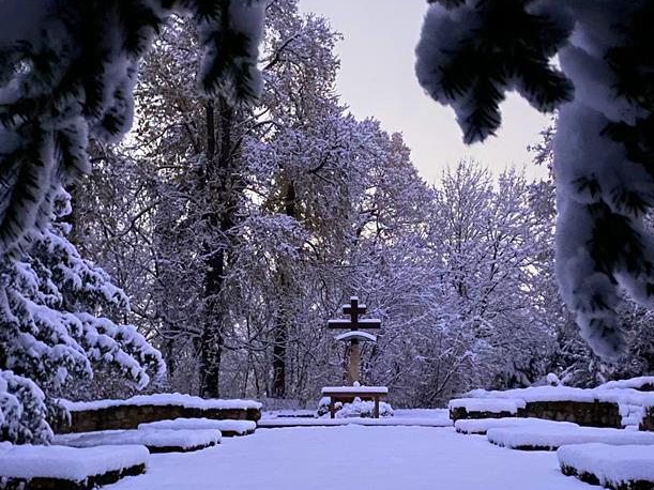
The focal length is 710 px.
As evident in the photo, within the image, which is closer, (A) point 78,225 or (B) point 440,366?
(A) point 78,225

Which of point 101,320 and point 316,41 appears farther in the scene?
point 316,41

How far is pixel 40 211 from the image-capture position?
252 cm

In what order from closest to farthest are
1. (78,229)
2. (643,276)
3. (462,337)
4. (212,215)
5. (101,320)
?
(643,276) < (101,320) < (78,229) < (212,215) < (462,337)

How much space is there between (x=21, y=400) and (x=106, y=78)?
24.4 feet

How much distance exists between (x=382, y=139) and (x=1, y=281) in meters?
19.3

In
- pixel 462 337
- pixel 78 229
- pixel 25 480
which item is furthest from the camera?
pixel 462 337

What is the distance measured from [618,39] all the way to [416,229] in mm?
28517

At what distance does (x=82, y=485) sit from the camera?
22.3 feet

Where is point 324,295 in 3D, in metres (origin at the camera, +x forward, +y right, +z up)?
(23.87, -0.05, -1.70)

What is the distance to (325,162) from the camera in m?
21.8

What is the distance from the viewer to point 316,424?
17.0 meters

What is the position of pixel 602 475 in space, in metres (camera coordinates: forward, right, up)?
(6.70, 2.65, -2.22)

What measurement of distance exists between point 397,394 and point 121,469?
19.9 m

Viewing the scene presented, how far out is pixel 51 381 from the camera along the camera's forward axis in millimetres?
9505

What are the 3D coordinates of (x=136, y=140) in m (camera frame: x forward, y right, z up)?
(21.64, -5.66, 3.11)

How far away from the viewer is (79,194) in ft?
57.9

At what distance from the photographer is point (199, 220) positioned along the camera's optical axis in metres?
20.4

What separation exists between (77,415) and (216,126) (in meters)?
11.3

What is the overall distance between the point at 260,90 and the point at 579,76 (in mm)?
965

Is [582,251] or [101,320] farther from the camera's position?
[101,320]

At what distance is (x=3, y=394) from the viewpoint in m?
7.80

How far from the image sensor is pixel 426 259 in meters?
28.5
